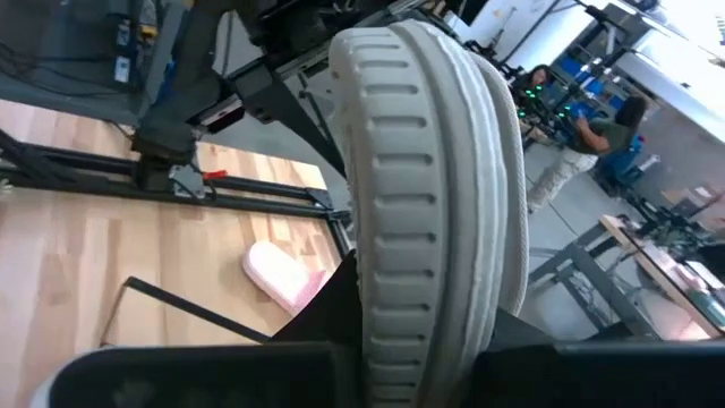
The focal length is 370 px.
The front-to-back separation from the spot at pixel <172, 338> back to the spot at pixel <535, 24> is 3.5 m.
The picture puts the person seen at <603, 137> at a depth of 3.5 m.
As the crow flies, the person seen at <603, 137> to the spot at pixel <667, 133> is 1.4 m.
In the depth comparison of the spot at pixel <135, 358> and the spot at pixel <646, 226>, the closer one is the spot at pixel <135, 358>.
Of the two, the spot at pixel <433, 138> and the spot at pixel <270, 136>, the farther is the spot at pixel <270, 136>.
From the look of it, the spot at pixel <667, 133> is 4.2 m from the camera.
